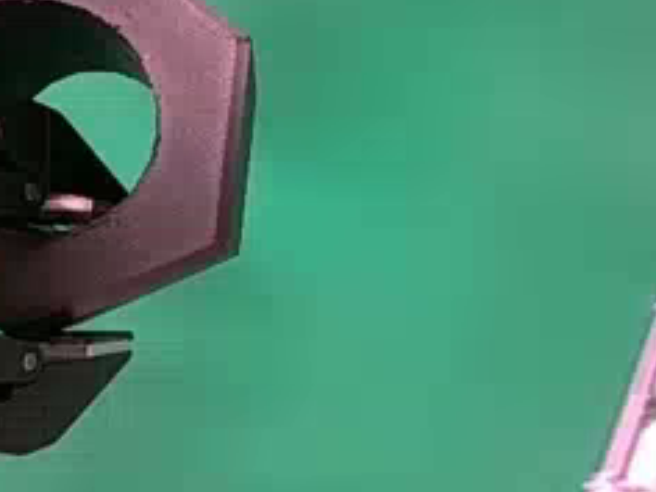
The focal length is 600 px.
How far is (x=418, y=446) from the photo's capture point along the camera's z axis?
1.476 feet

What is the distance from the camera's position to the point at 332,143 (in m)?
0.407

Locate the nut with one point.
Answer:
(201,120)

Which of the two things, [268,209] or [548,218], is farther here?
[548,218]

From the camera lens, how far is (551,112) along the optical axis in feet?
1.450

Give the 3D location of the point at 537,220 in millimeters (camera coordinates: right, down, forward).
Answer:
(162, -19, 452)

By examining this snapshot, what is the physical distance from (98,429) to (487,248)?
0.299 metres

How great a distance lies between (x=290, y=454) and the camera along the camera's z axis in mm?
426

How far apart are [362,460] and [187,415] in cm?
13.3

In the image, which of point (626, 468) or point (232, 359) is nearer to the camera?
point (232, 359)

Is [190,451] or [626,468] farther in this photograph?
[626,468]

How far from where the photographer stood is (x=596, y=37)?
1.448ft

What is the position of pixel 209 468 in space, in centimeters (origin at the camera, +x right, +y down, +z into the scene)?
(-8.1, 15.4, 41.3)

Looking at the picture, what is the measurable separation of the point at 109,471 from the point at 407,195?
0.274 meters

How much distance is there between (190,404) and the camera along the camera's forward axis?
1.334 ft

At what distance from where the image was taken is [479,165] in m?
0.434

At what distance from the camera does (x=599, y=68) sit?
1.463 feet
